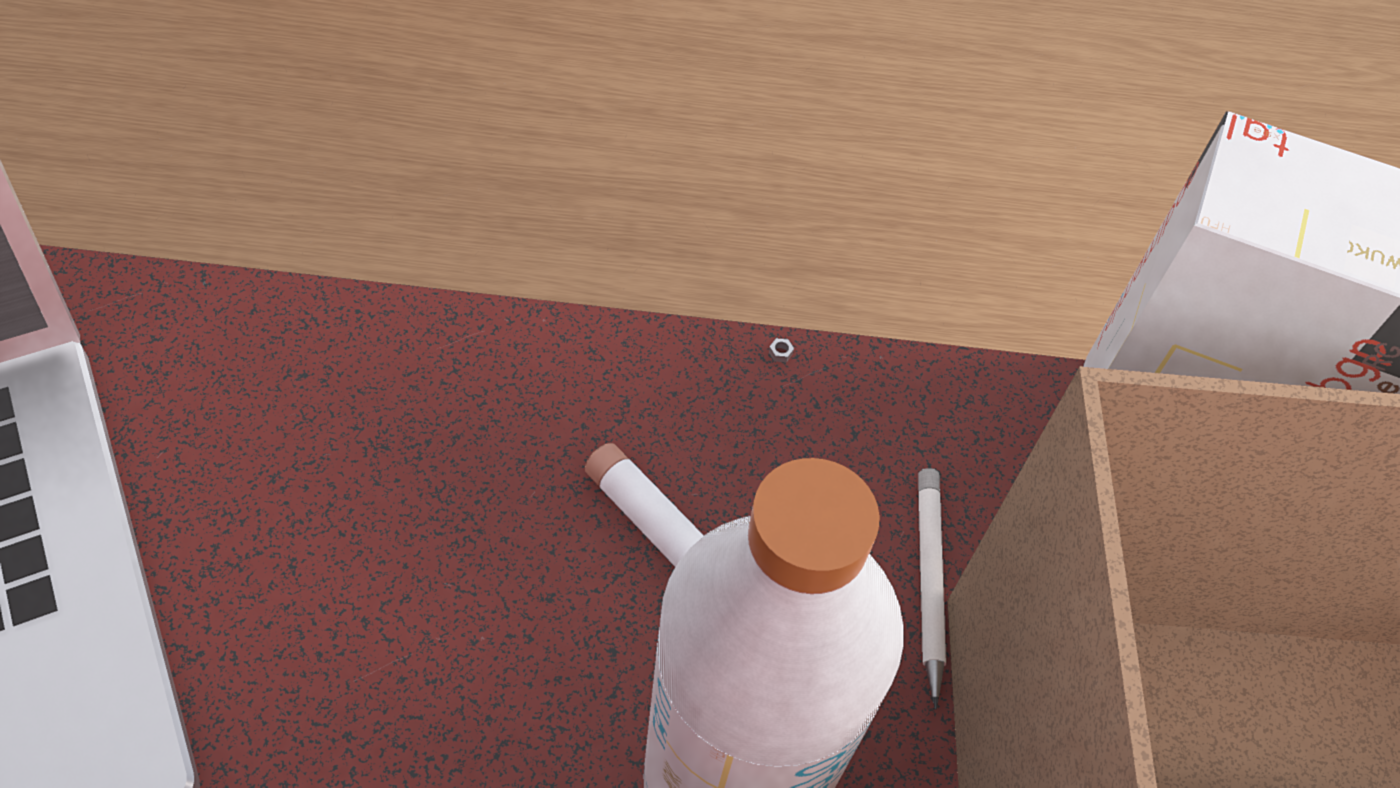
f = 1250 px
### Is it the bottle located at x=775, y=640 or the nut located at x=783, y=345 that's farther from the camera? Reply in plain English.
It's the nut.

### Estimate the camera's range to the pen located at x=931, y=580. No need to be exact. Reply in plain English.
I'd estimate 0.51 m.

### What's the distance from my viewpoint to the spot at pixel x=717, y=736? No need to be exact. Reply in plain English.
I'd say 0.34 m.

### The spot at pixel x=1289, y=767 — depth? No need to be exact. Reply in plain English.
0.49 m from the camera.

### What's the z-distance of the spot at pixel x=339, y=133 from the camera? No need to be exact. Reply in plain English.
1.83 m from the camera.

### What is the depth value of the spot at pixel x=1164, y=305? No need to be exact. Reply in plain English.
The depth is 0.46 m.

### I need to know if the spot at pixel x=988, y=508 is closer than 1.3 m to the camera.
Yes.

